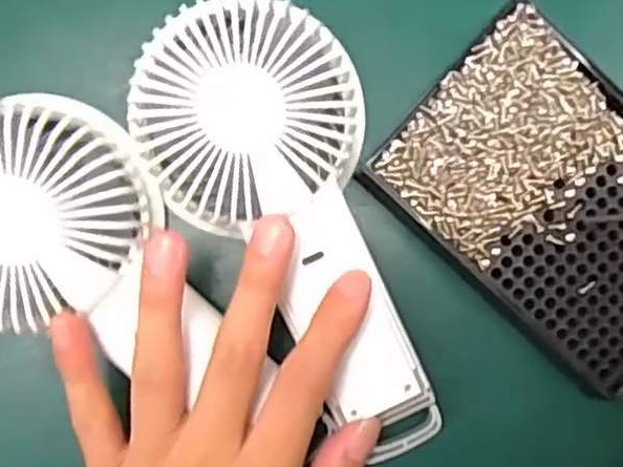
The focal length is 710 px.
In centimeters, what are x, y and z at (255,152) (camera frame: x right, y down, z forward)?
(-1.9, -2.7, 25.1)

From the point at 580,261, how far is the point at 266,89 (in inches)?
5.49

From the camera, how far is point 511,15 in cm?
27.5

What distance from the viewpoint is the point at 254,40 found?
9.99 inches

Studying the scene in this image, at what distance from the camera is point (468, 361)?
0.303 meters

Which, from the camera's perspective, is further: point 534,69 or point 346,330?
point 534,69

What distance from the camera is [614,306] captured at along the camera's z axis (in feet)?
0.921

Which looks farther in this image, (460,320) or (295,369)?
(460,320)

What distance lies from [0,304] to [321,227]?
116 millimetres

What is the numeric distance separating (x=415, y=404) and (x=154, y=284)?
10.9cm

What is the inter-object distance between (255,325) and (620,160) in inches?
6.24

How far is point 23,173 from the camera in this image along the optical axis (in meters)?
0.245

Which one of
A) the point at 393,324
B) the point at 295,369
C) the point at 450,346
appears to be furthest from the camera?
the point at 450,346

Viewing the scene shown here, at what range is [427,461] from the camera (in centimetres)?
29.2

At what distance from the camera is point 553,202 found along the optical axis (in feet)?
0.919

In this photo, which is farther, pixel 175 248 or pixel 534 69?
pixel 534 69

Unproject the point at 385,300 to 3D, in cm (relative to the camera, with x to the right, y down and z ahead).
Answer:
(2.8, 2.6, 26.6)

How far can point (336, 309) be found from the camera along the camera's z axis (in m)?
0.250

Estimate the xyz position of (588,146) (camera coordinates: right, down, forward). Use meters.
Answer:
(0.108, -0.033, 0.280)

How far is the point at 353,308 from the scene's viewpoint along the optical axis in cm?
25.1

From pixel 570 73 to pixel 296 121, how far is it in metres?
0.107

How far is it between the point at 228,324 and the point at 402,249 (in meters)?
0.093

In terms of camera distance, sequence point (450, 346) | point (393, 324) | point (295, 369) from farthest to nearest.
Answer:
point (450, 346)
point (393, 324)
point (295, 369)
